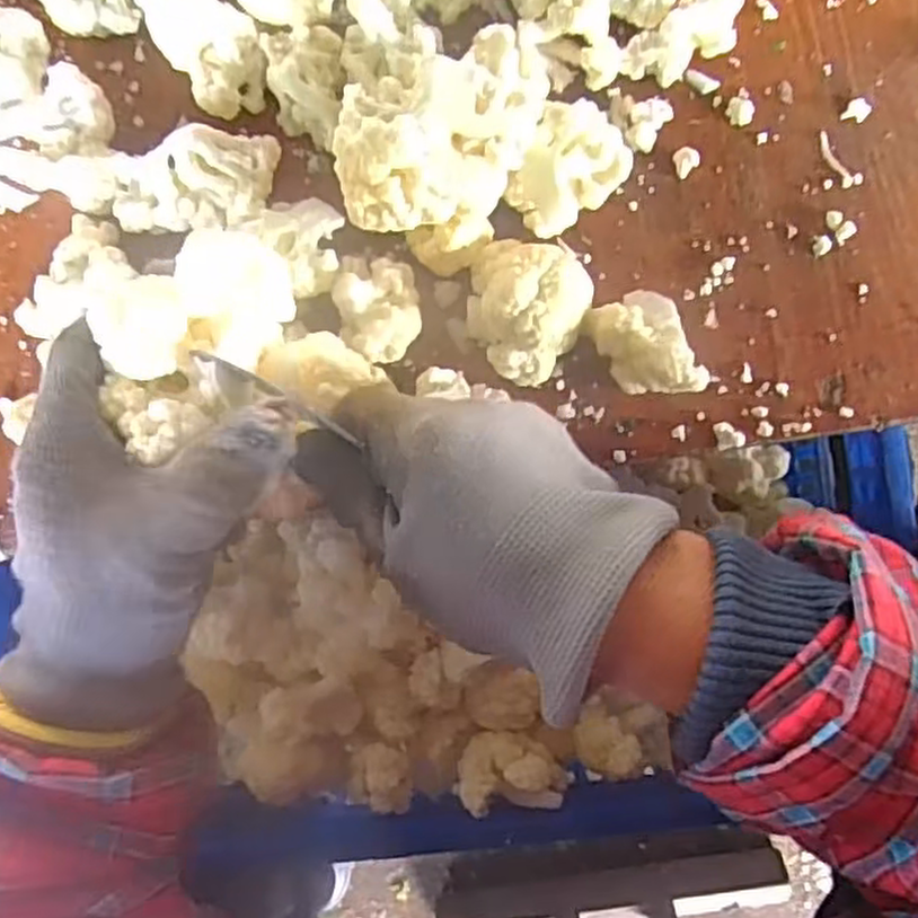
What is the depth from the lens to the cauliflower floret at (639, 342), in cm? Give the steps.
Edges: (631, 291), (682, 393)
Real size parallel to the image plane ≈ 4.9 cm
Size in the image = √((682 - 631)² + (393 - 291)²) = 114 px
Focal length ≈ 830 px
Distance from the camera = focal length · real size / size in the image = 830 · 4.9 / 114 = 35.7 cm
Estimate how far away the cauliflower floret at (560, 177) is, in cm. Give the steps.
Edges: (511, 207), (605, 113)
Real size parallel to the image plane ≈ 5.7 cm
Size in the image = √((605 - 511)² + (207 - 113)²) = 133 px
Distance from the camera = focal length · real size / size in the image = 830 · 5.7 / 133 = 35.6 cm
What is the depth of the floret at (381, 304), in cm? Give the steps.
Edges: (379, 257), (379, 364)
Real size parallel to the image plane ≈ 4.6 cm
Size in the image = 364 - 257 = 107 px
Distance from the camera = focal length · real size / size in the image = 830 · 4.6 / 107 = 35.7 cm
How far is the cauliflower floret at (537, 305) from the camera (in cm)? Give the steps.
Edges: (529, 243), (529, 387)
Real size parallel to the image plane ≈ 6.2 cm
Size in the image = 387 - 243 = 144 px
Distance from the camera = focal length · real size / size in the image = 830 · 6.2 / 144 = 35.7 cm
